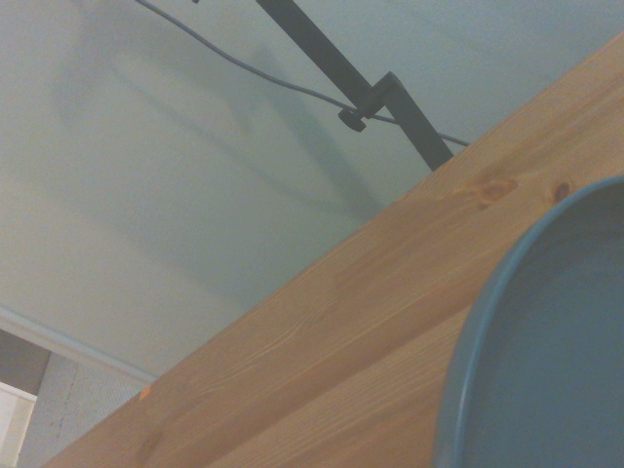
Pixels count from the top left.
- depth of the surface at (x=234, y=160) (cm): 88
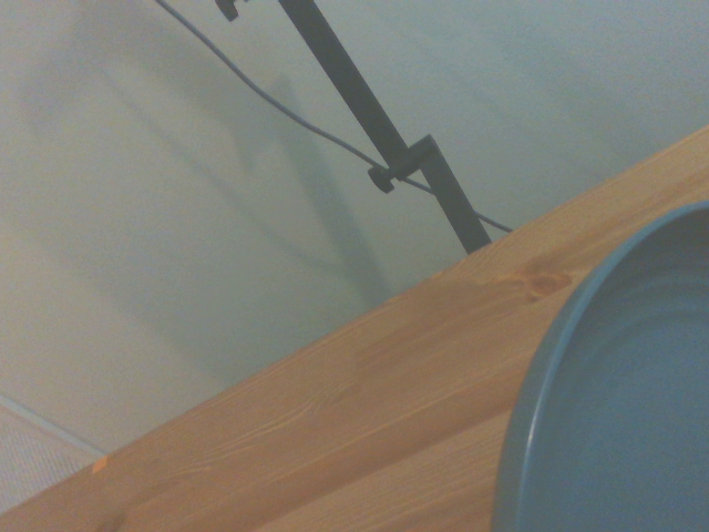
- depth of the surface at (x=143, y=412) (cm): 114
